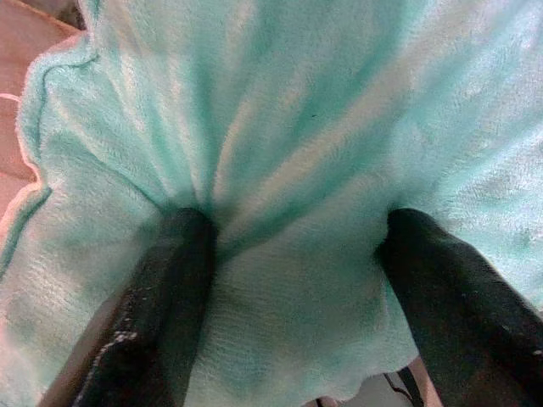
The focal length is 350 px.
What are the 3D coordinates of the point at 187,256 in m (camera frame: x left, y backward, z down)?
(0.020, -0.078, 0.012)

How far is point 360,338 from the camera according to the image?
0.319 ft

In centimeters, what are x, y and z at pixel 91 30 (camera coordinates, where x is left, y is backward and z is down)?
(4.4, -8.3, -4.1)

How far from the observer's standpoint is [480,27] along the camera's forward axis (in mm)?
80

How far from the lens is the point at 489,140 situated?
0.096m

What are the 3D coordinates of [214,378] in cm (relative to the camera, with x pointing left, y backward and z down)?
(1.5, -8.7, 4.5)

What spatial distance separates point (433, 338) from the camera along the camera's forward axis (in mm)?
73

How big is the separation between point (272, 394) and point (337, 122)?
7.3 cm

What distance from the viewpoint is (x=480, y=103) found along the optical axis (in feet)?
0.296

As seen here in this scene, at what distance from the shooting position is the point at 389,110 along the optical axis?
0.082 meters

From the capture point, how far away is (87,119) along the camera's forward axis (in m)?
0.091

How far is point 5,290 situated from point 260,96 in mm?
81

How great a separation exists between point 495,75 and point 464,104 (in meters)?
0.010

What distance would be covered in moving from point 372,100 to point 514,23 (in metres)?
0.039

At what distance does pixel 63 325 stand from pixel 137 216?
3.2cm

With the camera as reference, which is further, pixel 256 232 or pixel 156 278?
pixel 256 232

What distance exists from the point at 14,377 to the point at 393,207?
10.4cm

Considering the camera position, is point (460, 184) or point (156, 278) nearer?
point (156, 278)

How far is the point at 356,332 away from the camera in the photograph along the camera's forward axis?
9.7cm

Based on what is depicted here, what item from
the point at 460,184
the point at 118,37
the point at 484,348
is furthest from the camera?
the point at 460,184

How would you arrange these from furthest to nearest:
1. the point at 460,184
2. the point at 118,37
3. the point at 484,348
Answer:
1. the point at 460,184
2. the point at 118,37
3. the point at 484,348

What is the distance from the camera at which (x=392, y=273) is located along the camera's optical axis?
93mm
